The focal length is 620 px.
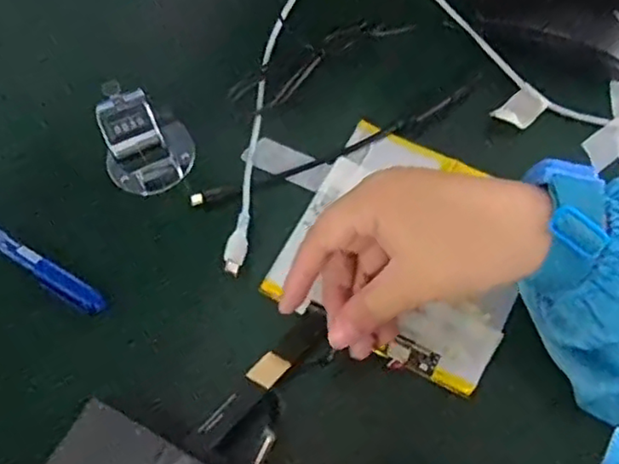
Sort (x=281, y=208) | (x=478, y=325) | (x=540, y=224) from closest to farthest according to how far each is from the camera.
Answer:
(x=540, y=224), (x=478, y=325), (x=281, y=208)

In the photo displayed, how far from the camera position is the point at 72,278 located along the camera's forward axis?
1.185 feet

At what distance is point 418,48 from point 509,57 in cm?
5.8

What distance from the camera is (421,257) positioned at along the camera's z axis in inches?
11.04

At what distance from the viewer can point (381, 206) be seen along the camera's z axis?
0.28 m

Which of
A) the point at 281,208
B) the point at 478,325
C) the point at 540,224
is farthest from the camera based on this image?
the point at 281,208

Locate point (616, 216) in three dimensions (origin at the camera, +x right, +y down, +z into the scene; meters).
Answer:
(0.133, -0.007, 0.265)

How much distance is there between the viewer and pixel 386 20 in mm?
409

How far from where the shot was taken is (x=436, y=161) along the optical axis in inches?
14.65

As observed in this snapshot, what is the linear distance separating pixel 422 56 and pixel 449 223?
17.1 centimetres

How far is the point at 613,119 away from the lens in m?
0.38

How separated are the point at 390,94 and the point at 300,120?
0.196 ft

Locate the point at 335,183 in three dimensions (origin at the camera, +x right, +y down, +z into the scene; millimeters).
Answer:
(15, -29, 374)

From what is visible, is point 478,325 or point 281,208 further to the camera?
point 281,208

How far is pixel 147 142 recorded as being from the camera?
1.161 feet

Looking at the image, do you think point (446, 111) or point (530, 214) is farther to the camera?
point (446, 111)

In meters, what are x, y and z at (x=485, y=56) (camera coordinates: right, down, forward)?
(0.113, -0.113, 0.399)

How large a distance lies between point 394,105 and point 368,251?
11.7cm

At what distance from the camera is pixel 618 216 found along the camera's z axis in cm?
26.5

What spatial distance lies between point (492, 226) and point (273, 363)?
0.14 m

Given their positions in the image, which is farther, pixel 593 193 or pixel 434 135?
pixel 434 135

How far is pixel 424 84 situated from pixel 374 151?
59 mm

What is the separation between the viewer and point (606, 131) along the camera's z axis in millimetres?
372
